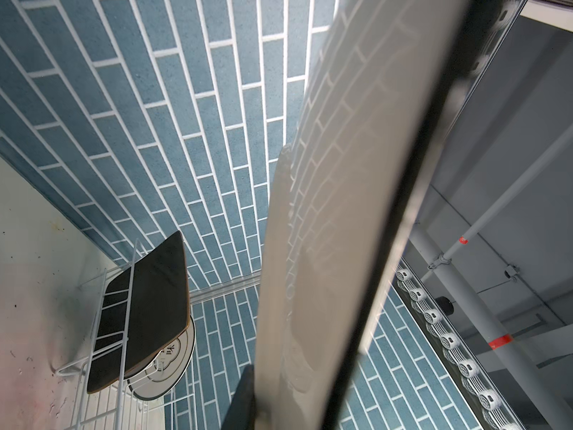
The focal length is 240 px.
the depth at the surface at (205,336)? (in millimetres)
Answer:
about 769 mm
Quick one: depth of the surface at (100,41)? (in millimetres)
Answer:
about 324 mm
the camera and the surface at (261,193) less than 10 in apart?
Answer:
no
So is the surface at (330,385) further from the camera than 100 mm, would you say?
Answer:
no
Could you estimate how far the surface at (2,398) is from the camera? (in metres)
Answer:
about 0.238 m
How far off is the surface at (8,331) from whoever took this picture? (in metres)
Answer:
about 0.269 m
